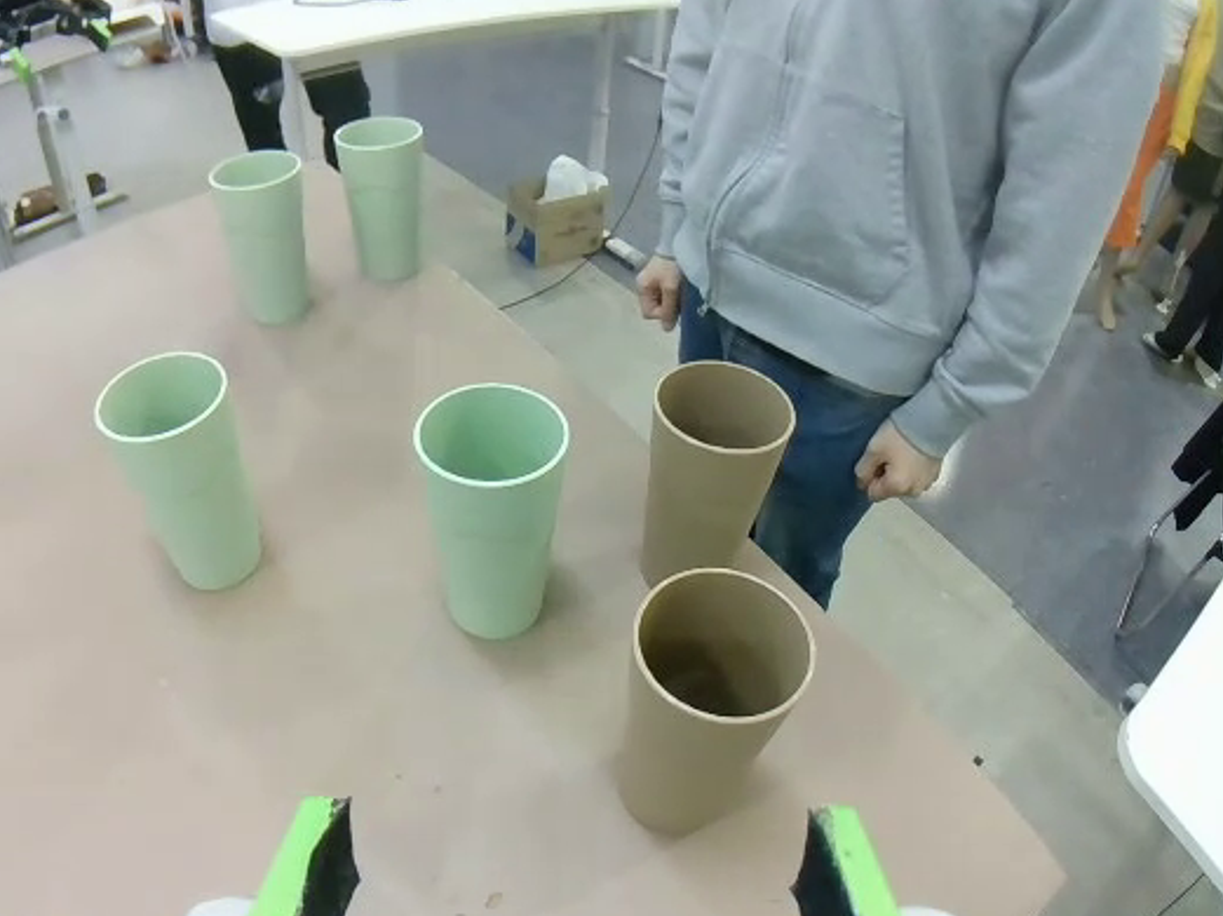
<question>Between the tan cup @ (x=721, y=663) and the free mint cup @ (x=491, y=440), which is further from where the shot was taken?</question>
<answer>The free mint cup.</answer>
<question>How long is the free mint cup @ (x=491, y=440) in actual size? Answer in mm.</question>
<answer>Around 163 mm.</answer>
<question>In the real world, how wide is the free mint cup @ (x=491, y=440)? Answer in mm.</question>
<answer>Around 73 mm.</answer>
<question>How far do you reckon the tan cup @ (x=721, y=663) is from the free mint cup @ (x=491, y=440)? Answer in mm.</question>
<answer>Around 202 mm.</answer>
